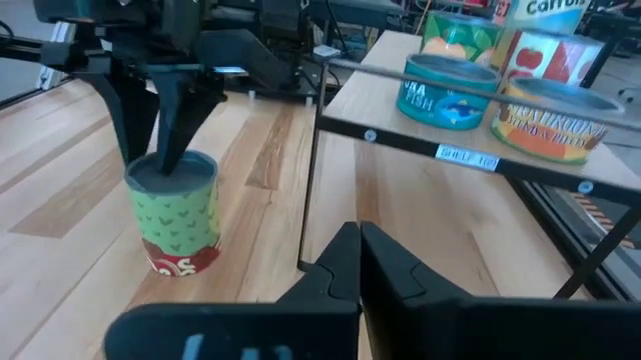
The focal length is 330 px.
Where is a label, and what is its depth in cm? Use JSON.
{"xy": [453, 154], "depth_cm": 19.8}
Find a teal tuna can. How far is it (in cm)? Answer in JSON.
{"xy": [442, 108], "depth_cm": 21.0}
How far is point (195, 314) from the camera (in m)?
0.03
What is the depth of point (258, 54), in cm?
22.5
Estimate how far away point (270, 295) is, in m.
0.26
